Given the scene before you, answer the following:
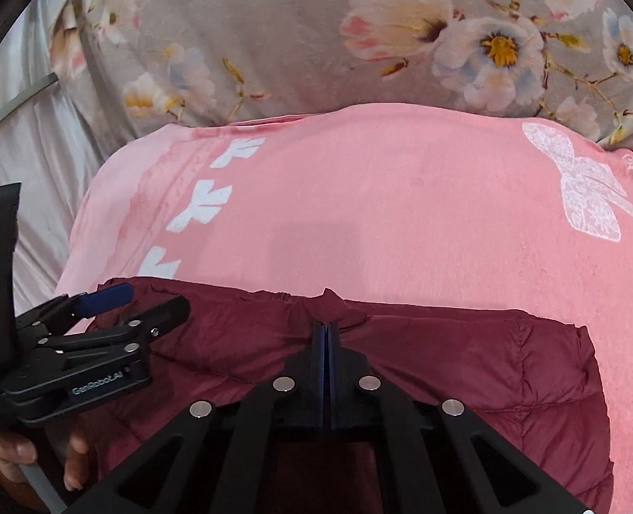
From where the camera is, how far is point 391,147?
34.2 cm

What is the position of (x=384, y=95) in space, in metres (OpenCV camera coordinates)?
(0.120, -0.292, 0.404)

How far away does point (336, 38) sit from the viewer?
0.31 m

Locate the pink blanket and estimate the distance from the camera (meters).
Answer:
(390, 217), 0.277 meters

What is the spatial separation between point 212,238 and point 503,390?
1.154ft

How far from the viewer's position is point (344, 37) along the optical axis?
12.07 inches

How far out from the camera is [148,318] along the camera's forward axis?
0.12 meters

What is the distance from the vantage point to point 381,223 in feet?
0.91

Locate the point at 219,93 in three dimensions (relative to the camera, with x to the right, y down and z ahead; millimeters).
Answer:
(-201, -336, 446)

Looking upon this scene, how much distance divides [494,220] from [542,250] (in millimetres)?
62

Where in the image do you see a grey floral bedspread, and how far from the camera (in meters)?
[283,41], 0.329 meters

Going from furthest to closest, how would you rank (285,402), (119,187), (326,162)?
1. (119,187)
2. (326,162)
3. (285,402)

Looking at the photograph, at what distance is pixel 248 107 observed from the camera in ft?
1.57

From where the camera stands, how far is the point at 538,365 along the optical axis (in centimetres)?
11.2

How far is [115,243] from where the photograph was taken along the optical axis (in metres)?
0.39

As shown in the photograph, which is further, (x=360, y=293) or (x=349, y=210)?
(x=349, y=210)

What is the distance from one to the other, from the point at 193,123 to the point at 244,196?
33.7 cm

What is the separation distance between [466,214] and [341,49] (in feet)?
1.06

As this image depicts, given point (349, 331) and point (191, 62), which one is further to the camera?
point (191, 62)
